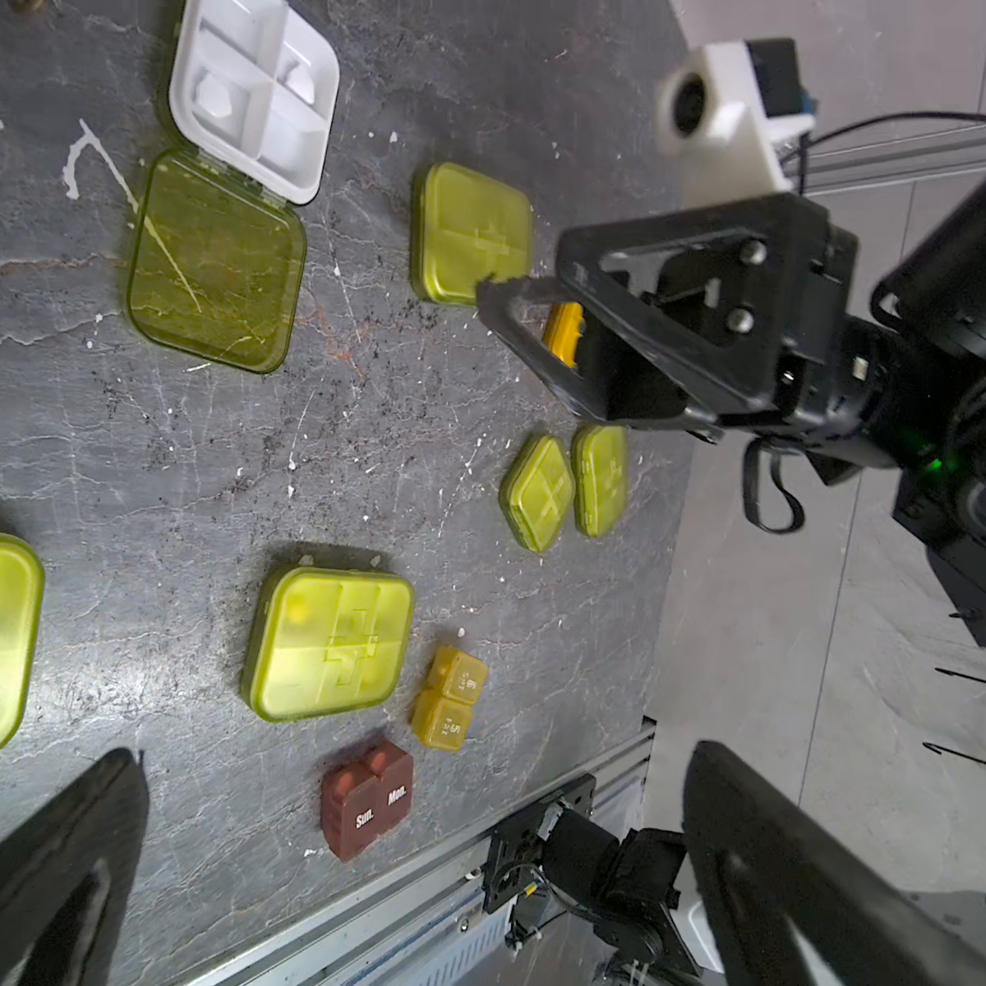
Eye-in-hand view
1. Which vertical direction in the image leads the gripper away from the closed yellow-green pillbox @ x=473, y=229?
Down.
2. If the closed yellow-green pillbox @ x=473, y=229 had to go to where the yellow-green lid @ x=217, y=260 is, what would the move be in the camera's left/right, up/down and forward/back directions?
Left: 4.5 inches, down: 1.9 inches, back: 3.6 inches.
